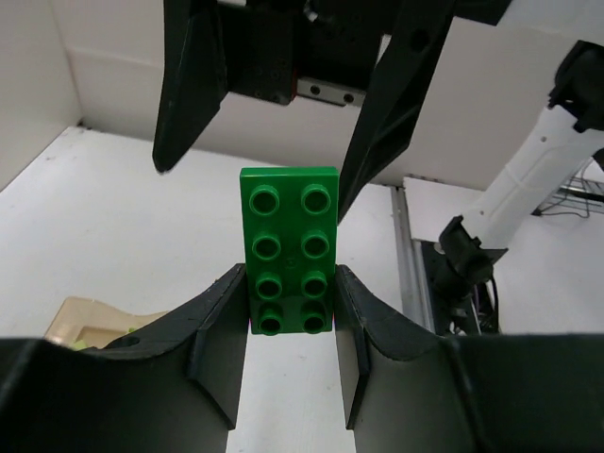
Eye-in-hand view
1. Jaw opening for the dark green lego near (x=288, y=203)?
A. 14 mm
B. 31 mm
B. 31 mm
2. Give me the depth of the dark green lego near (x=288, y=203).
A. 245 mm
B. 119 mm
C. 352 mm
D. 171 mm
B. 119 mm
